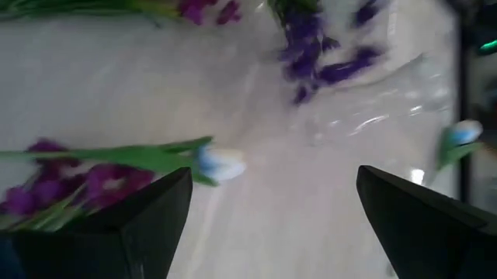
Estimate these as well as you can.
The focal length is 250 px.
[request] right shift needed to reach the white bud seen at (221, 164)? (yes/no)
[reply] no
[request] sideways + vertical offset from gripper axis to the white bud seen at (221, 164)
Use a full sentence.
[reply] The sideways and vertical offset from the gripper's axis to the white bud seen at (221, 164) is 3.3 cm left and 4.3 cm down.
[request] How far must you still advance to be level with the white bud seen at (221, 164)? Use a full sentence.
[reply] To be level with the white bud seen at (221, 164), the gripper must still advance 10.3 cm.
